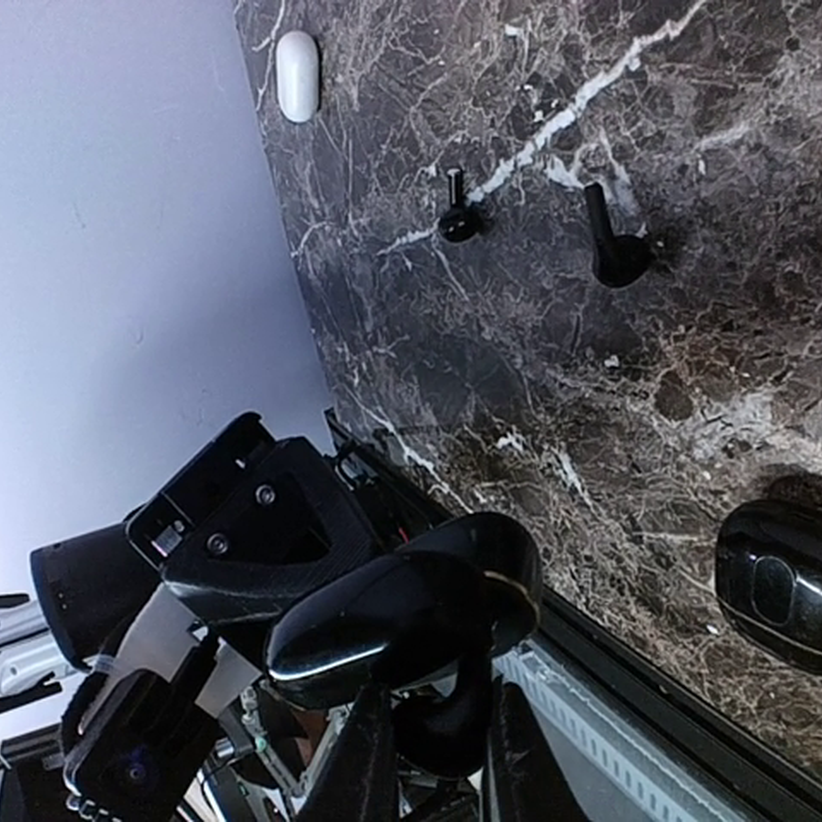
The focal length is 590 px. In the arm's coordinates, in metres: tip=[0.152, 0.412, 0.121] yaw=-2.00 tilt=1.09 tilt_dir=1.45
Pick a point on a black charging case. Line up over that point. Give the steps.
Black charging case: at (802, 583)
Spot straight below the gripper: (810, 474)
Gap right in the picture ≈ 0.018 m
Gap up in the picture ≈ -0.009 m
Picture right, in the arm's axes = (cos(yaw), sin(yaw)) = (cos(-2.00), sin(-2.00)) = (-0.416, -0.909)
Picture up, in the arm's axes = (-sin(yaw), cos(yaw)) = (0.909, -0.416)
Move = gap right × picture right + gap up × picture up = 0.018 × (-0.416, -0.909) + (-0.009) × (0.909, -0.416) = (-0.016, -0.013) m
Goal = tip + move = (0.152, 0.412) + (-0.016, -0.013) = (0.136, 0.399) m
Distance to move = √((-0.016)² + (-0.013)²) = 0.021 m
Lined up to begin with (within 0.02 m)? 0.021 ≥ 0.02, so no
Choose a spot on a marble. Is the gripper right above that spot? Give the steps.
Marble: at (798, 149)
Spot straight below the gripper: (810, 474)
Gap right in the picture ≈ -0.033 m
Gap up in the picture ≈ 0.075 m
Picture right, in the arm's axes = (cos(yaw), sin(yaw)) = (cos(-2.00), sin(-2.00)) = (-0.416, -0.909)
Picture up, in the arm's axes = (-sin(yaw), cos(yaw)) = (0.909, -0.416)
Move = gap right × picture right + gap up × picture up = -0.033 × (-0.416, -0.909) + 0.075 × (0.909, -0.416) = (0.082, -0.001) m
Goal = tip + move = (0.152, 0.412) + (0.082, -0.001) = (0.234, 0.411) m
Distance to move = √(0.082² + (-0.001)²) = 0.082 m
Lined up (within 0.02 m)? 0.082 ≥ 0.02, so no
